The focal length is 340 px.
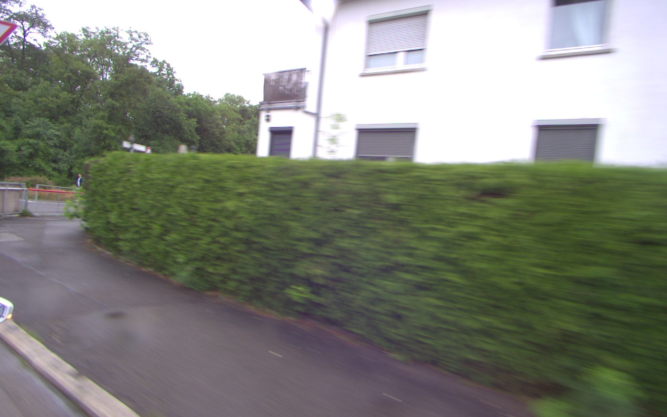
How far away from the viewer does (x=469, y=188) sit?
3166 millimetres

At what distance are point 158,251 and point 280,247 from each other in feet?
8.54

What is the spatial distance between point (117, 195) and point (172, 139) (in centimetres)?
3223

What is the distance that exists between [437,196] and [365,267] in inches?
39.2

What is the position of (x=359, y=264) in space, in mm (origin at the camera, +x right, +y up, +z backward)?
(252, -467, -3557)

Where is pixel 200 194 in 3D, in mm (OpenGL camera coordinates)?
(-1910, 322, -4860)

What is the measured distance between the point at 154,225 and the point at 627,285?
19.2ft

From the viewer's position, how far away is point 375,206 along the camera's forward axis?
11.6 feet

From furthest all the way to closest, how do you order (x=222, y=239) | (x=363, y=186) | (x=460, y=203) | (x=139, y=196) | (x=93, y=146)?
(x=93, y=146), (x=139, y=196), (x=222, y=239), (x=363, y=186), (x=460, y=203)

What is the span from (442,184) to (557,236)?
3.35 ft

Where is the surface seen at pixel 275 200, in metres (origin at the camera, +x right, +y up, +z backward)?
(-0.72, 0.20, -4.16)

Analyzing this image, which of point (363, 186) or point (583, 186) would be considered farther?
point (363, 186)

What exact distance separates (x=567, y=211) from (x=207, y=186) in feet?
13.8

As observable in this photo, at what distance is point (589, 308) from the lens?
2.63 meters

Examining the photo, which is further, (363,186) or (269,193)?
(269,193)

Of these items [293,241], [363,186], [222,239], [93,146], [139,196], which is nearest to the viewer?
[363,186]

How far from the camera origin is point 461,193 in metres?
3.15

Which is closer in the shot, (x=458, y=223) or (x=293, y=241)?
(x=458, y=223)

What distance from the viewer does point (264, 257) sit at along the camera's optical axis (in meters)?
4.32

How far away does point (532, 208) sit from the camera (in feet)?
9.11

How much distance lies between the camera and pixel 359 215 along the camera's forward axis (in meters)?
3.57

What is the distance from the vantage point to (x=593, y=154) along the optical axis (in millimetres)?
6988

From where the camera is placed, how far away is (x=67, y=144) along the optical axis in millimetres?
29146
